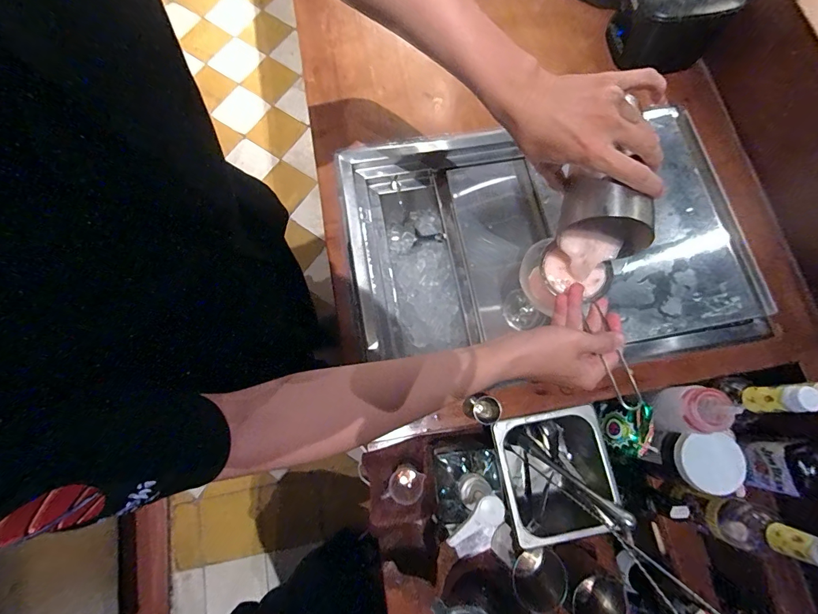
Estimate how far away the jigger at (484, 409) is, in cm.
51.2
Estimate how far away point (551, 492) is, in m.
0.524
